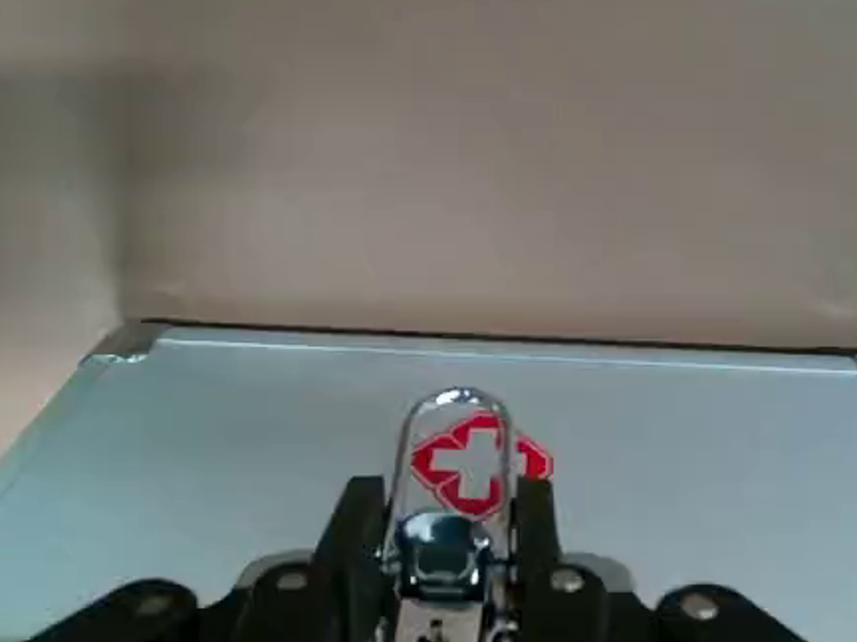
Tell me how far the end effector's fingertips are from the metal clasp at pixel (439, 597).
1.7 centimetres
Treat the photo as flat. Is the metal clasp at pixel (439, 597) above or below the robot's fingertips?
below
